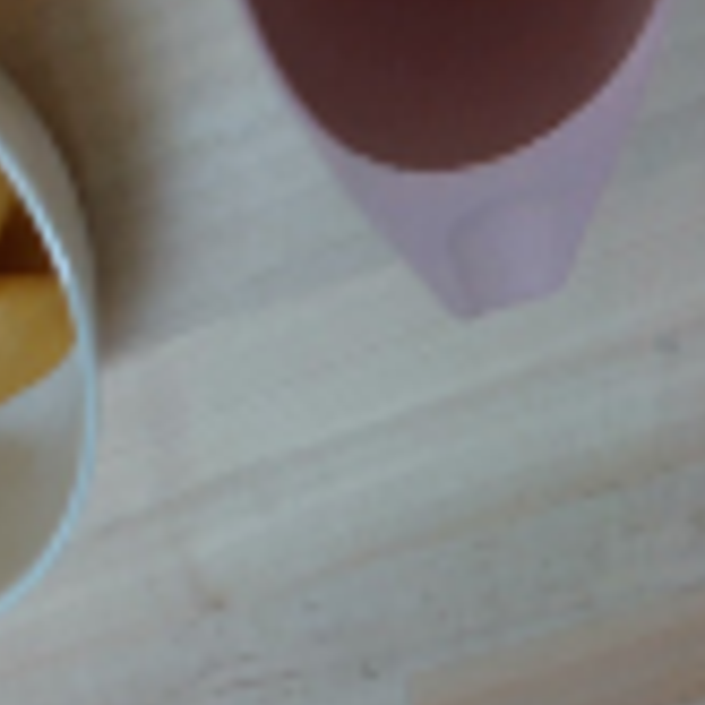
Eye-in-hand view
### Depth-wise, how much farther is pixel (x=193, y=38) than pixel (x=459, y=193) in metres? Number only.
0.089

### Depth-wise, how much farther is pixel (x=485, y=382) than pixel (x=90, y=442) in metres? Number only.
0.044

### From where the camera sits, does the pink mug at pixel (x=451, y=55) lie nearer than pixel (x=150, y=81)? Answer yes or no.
yes

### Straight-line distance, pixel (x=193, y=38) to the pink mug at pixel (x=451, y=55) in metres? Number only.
0.086

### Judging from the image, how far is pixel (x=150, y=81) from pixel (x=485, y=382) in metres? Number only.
0.110

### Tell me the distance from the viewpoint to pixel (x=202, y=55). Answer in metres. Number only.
0.275

